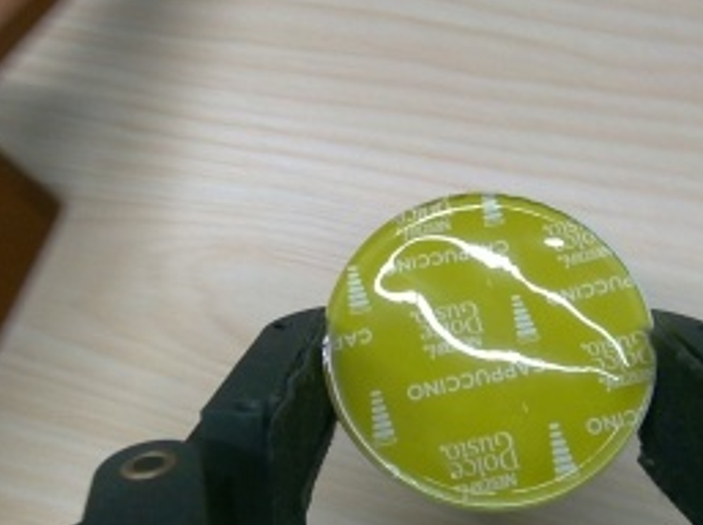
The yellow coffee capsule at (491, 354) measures 1.8 in across.
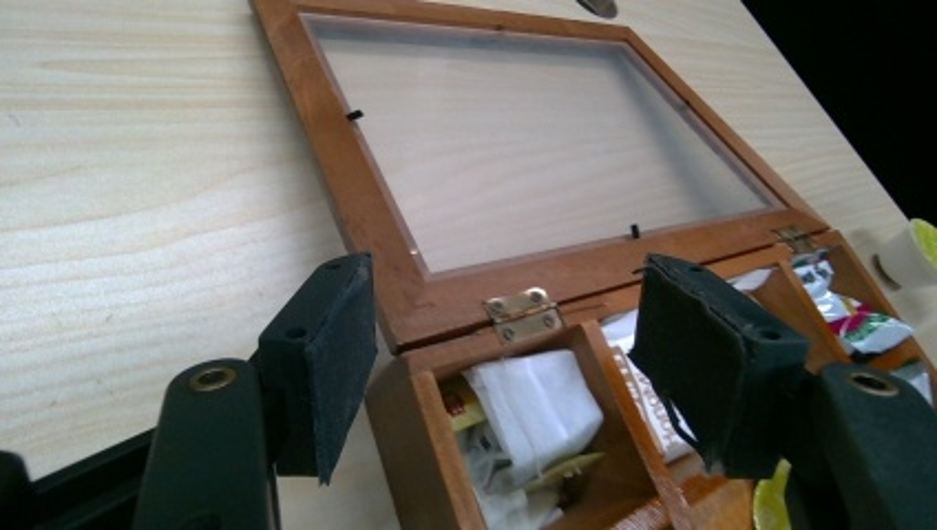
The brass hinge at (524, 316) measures 0.6 in across.
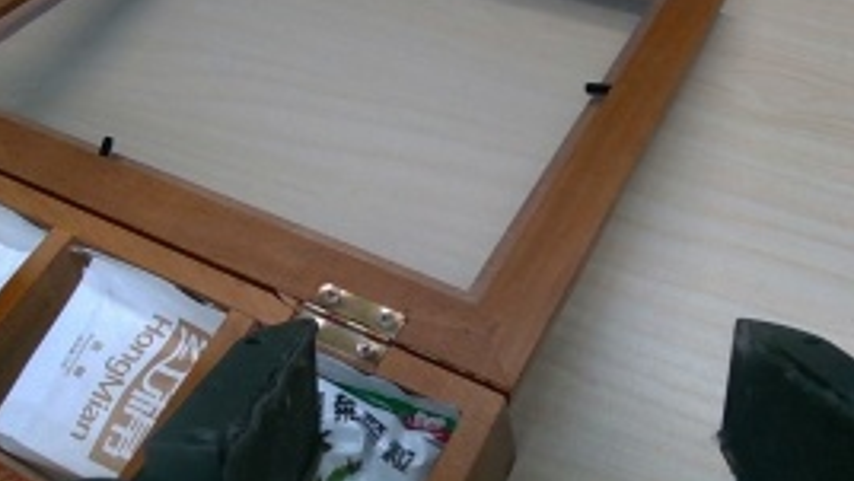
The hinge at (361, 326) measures 0.6 in across.
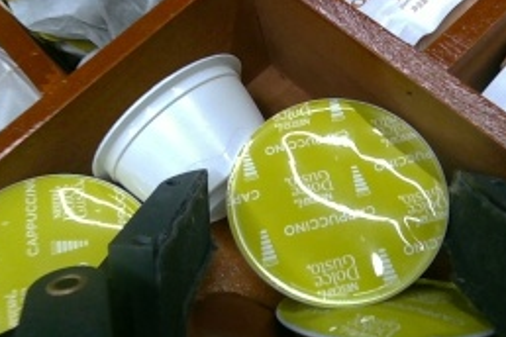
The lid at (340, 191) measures 1.7 in across.
